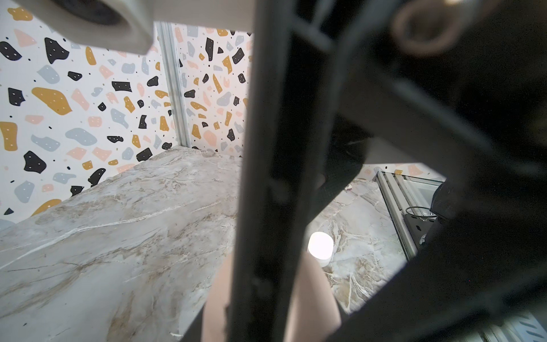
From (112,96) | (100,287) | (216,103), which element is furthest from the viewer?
(216,103)

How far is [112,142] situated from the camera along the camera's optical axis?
1.739 feet

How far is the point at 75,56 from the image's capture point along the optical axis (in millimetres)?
421

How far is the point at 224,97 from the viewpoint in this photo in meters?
0.671

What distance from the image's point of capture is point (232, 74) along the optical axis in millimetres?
630

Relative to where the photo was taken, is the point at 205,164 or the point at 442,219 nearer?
the point at 442,219

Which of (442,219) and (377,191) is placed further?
(377,191)

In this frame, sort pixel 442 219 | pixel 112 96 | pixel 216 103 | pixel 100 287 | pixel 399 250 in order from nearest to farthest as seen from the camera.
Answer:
pixel 100 287, pixel 442 219, pixel 399 250, pixel 112 96, pixel 216 103

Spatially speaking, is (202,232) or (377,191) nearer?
(202,232)

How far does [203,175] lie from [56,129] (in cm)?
31.7

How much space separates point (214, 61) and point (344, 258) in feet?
2.145

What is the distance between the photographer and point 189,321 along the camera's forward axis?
0.070 m

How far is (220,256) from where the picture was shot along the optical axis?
32.6 centimetres

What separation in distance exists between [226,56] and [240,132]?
229mm

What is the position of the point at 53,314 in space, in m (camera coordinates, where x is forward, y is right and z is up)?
(0.238, -0.273, -0.157)

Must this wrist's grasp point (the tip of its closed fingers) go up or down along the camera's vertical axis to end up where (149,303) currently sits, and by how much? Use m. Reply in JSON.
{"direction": "down", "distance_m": 0.103}

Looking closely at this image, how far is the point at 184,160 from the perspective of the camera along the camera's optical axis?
0.626 m

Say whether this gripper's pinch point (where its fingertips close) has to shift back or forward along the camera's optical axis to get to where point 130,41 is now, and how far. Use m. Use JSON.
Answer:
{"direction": "back", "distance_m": 0.026}

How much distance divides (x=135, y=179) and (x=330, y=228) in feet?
1.675

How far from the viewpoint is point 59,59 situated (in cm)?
39.8

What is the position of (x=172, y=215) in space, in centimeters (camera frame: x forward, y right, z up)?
(40.4, -20.5, -6.8)

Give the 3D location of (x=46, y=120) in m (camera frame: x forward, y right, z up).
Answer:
(0.396, -0.465, 0.117)

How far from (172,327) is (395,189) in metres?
0.620

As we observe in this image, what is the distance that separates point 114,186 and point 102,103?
7.96 inches

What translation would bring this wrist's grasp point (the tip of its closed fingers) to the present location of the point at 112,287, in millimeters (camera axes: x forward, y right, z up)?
(176, -222, -91)

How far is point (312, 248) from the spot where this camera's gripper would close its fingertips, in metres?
0.243

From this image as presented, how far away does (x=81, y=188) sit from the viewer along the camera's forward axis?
0.476m
